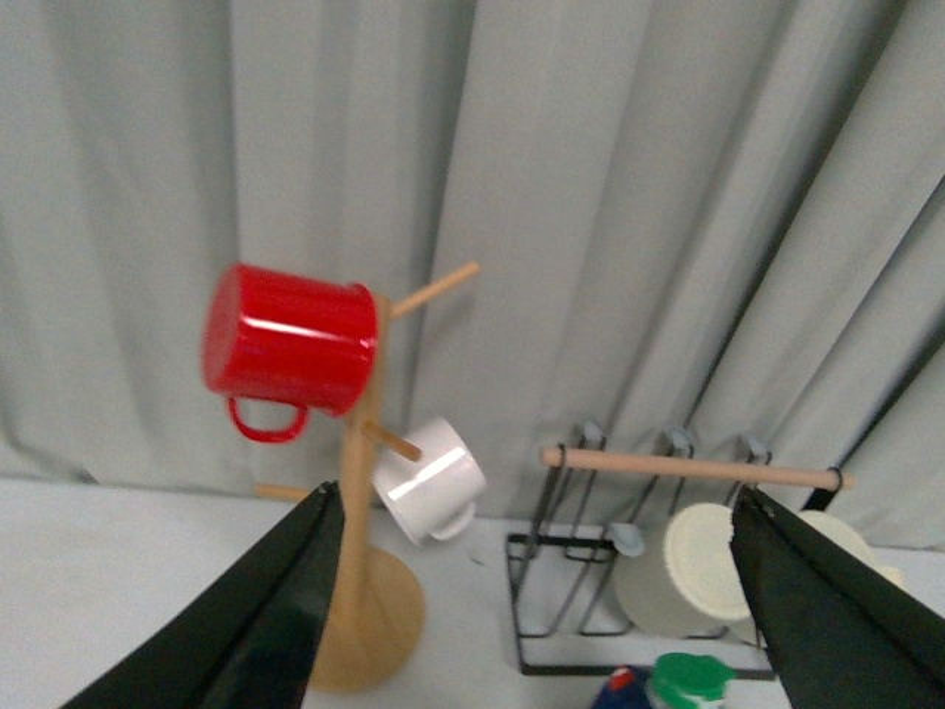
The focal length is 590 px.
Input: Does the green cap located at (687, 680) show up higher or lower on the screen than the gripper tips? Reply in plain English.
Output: In the camera image, the green cap located at (687, 680) appears lower than the gripper tips.
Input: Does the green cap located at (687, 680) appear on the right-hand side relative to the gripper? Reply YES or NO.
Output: YES
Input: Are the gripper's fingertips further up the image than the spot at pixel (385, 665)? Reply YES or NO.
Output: YES.
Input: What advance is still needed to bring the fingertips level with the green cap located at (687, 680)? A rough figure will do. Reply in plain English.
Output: The axial distance from the jaws to the green cap located at (687, 680) is 8 centimeters.
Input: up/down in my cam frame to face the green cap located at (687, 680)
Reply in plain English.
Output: Going by the hand-eye camera, the hand must shift toward the green cap located at (687, 680) down.
